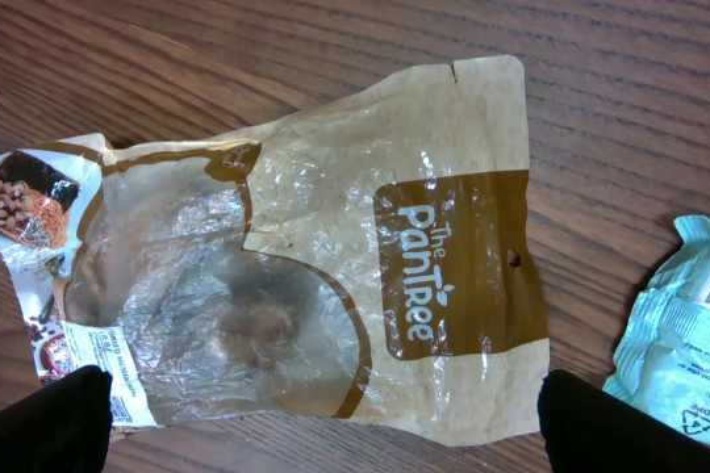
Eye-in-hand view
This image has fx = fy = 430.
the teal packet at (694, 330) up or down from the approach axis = down
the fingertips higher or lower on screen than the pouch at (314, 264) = lower
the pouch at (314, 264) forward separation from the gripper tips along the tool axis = 72 mm
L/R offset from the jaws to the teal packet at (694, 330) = right: 125 mm
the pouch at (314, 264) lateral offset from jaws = left: 8 mm
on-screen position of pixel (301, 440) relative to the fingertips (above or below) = below
